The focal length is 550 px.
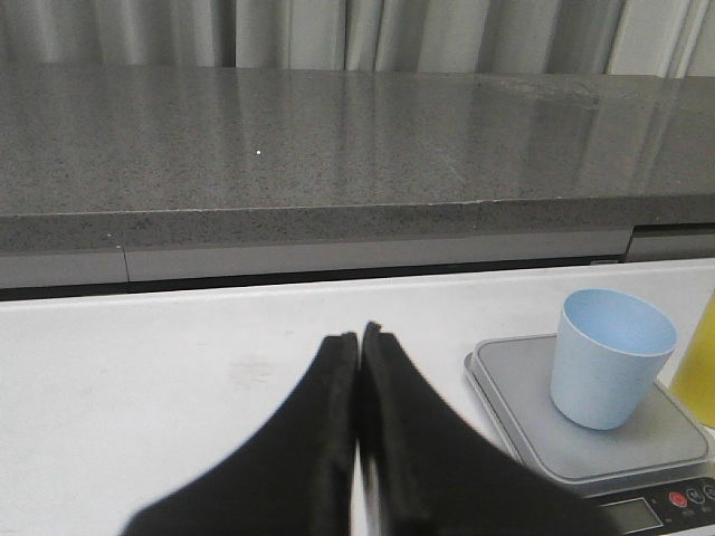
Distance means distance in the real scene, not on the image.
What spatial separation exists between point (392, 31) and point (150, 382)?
34.41 inches

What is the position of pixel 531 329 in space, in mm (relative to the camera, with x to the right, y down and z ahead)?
(176, 88, 560)

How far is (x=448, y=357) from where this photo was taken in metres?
0.515

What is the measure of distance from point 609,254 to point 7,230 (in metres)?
0.668

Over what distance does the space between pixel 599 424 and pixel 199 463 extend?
28.9 centimetres

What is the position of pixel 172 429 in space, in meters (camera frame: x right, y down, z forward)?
(-0.144, 0.144, 0.426)

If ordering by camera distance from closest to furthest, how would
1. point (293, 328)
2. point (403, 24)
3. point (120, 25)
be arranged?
point (293, 328), point (120, 25), point (403, 24)

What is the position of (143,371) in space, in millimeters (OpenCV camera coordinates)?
(-186, 111, 477)

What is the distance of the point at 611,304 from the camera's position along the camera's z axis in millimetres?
406

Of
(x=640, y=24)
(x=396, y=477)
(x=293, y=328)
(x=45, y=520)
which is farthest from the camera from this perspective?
(x=640, y=24)

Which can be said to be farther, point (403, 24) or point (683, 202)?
point (403, 24)

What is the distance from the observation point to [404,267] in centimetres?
63.5

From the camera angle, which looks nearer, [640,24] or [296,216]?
[296,216]

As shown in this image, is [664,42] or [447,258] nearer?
[447,258]

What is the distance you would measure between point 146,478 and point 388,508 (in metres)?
0.376

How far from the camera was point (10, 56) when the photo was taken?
100.6 cm

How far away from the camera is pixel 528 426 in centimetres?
40.0

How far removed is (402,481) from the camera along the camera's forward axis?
6.7cm

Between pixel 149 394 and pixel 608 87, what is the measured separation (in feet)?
3.424

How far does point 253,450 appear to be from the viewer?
0.073 metres

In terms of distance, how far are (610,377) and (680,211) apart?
39.2 centimetres

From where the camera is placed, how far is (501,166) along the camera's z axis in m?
0.693

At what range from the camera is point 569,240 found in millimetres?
666
